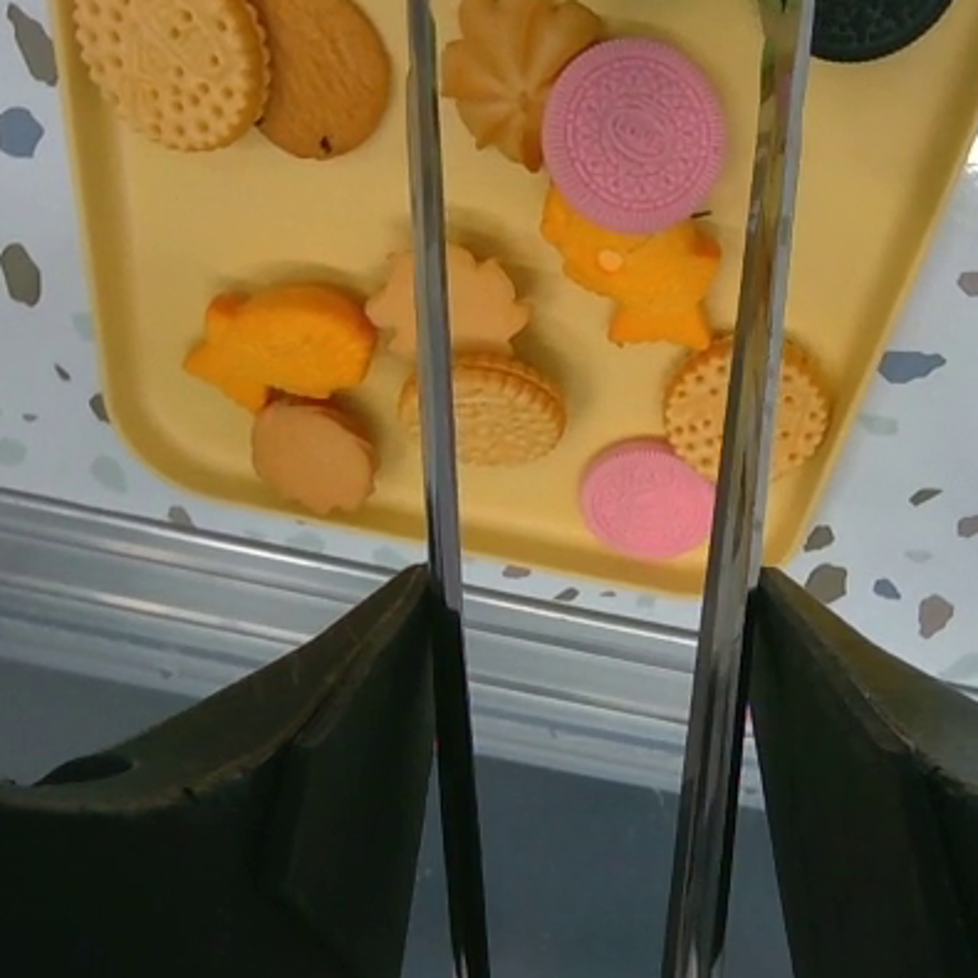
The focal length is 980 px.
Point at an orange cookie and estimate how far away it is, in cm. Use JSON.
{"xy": [328, 100], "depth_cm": 23.9}
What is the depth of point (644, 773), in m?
0.40
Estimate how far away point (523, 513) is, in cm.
32.4
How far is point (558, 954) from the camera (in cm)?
49.2
